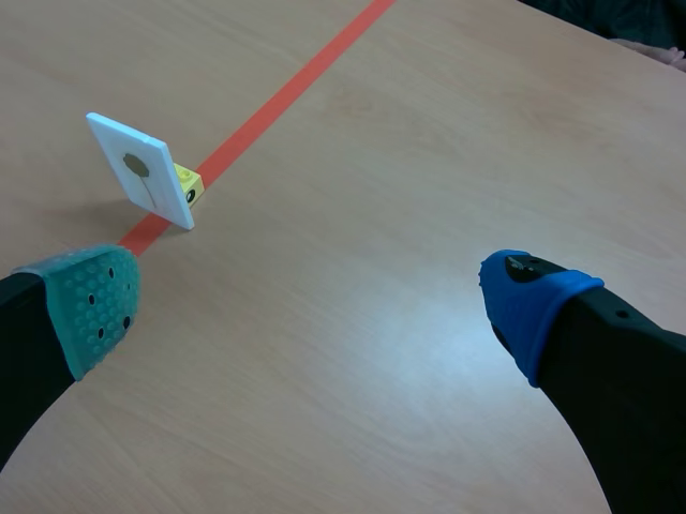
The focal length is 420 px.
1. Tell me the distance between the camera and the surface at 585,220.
Roughly 0.372 m.
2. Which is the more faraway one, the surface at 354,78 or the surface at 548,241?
The surface at 354,78.
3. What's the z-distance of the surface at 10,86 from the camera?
Roughly 0.370 m.
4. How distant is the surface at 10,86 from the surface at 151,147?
Roughly 0.239 m.
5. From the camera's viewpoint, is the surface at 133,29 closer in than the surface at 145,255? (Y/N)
N.
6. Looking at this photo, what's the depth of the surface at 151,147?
Roughly 0.248 m.
